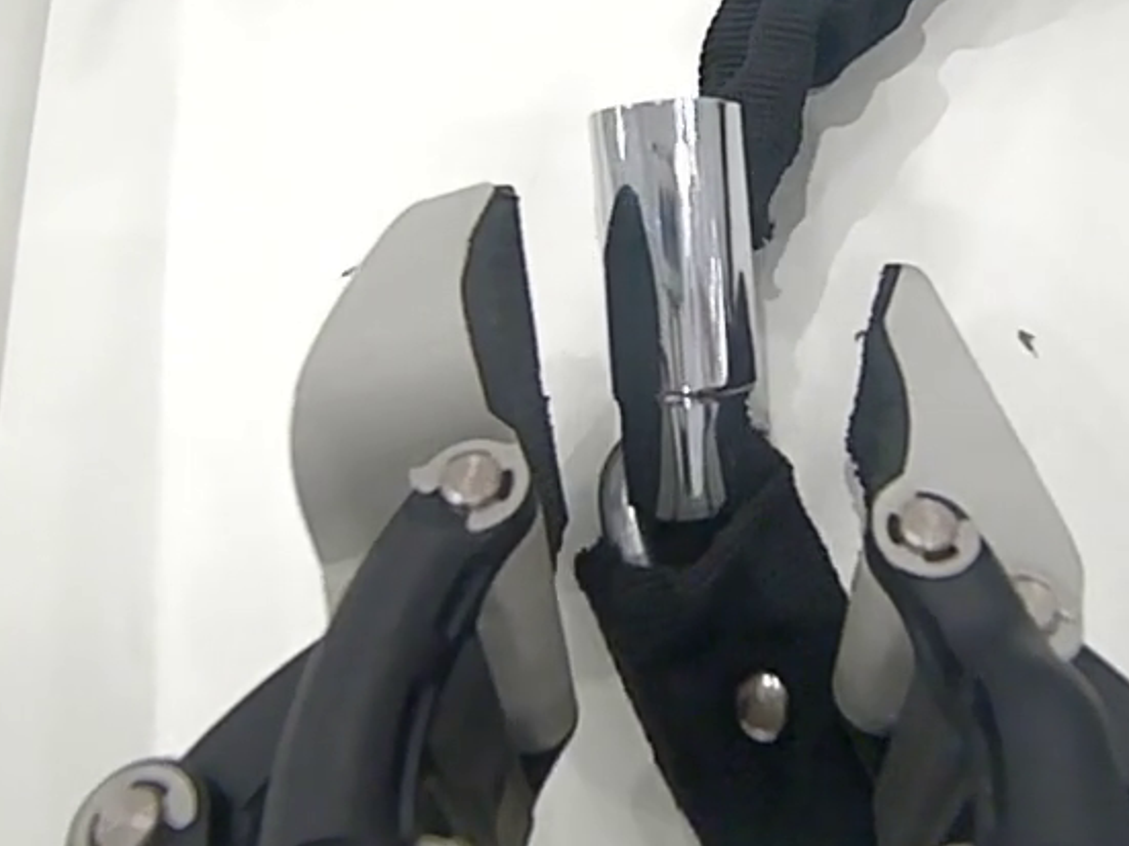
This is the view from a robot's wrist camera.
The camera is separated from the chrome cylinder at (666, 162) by 4.4 in.
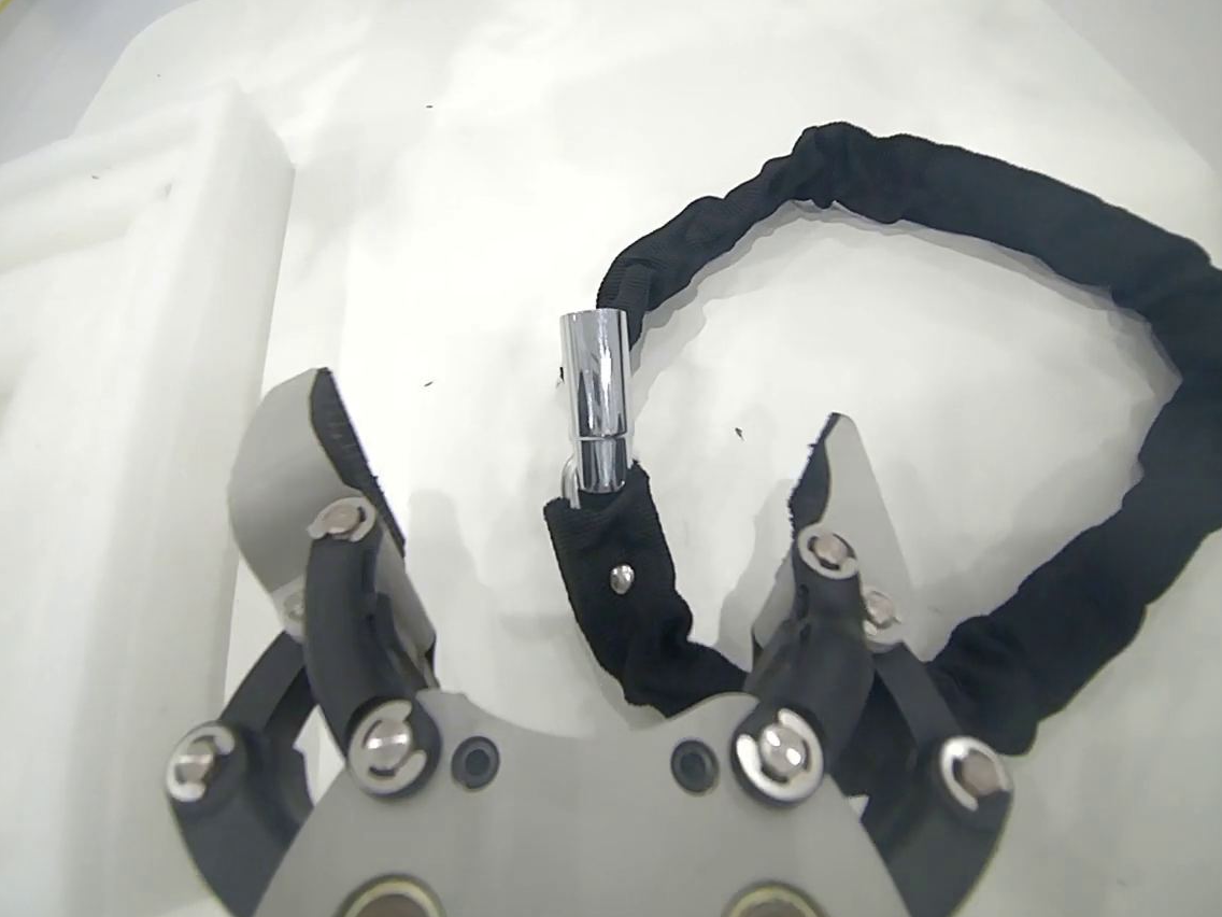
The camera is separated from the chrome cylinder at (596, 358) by 5.4 in.
